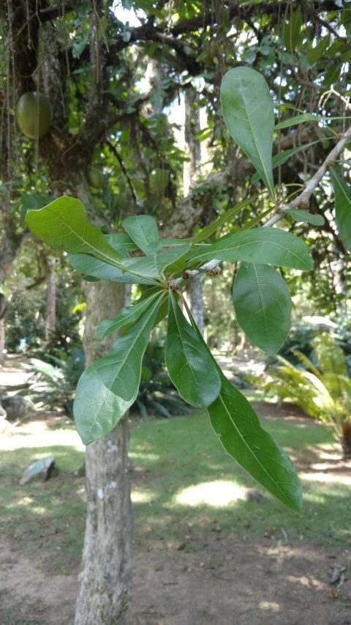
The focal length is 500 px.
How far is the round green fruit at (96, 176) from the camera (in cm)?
273.4
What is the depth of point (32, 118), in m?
2.318
